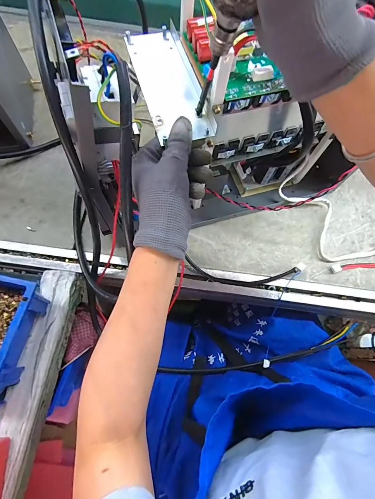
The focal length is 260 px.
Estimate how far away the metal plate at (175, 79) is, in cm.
31.8
